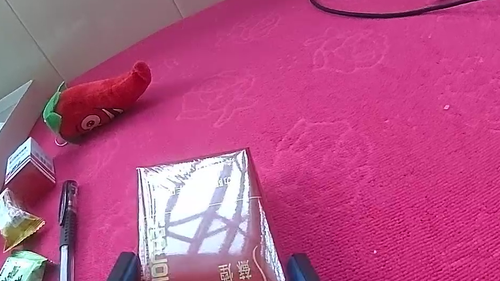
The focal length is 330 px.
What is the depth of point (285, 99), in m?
0.201
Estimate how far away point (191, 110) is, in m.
0.238
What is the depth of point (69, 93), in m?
0.258
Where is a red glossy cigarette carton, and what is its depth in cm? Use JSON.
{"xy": [212, 250], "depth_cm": 11.0}
